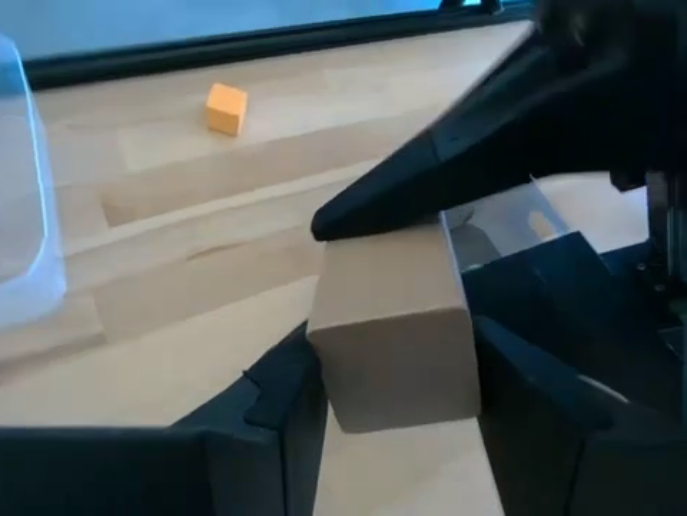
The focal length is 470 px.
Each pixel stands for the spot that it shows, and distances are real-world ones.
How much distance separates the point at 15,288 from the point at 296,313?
0.699 ft

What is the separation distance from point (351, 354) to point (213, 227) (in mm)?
330

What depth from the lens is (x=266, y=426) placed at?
0.07 m

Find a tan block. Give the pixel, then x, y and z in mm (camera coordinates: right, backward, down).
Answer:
(397, 324), at (11, -94, 14)

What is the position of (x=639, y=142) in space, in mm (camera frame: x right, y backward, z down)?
(67, -104, -26)

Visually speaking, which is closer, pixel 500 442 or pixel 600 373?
pixel 500 442

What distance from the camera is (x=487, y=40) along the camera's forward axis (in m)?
0.57

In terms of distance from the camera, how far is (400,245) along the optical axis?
0.12 metres

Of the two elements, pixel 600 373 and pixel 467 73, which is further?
pixel 467 73

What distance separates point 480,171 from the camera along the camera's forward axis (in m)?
0.12

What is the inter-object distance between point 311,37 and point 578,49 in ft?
1.41

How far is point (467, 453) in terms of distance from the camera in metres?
0.38

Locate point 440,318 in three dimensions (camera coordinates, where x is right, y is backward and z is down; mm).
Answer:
(19, -93, 12)

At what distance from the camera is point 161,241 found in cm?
38.7

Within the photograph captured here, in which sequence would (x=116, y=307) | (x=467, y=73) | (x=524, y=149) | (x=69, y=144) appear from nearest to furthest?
(x=524, y=149), (x=116, y=307), (x=69, y=144), (x=467, y=73)

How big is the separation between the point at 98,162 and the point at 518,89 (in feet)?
1.26

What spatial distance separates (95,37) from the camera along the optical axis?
45.9 cm

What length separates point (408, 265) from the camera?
0.11 m
